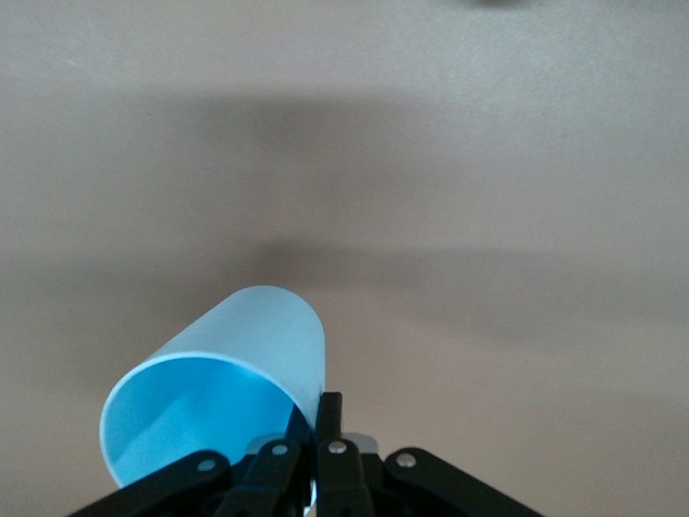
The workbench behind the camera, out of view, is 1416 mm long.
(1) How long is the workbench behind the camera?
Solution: 1416 mm
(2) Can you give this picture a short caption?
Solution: Gripper with a light blue cup
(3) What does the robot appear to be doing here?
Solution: It seems to be picking up or moving an object with its gripper.
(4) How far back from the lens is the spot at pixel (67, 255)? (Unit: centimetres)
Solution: 33.1 centimetres
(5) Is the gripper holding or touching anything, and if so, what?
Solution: A light blue cup
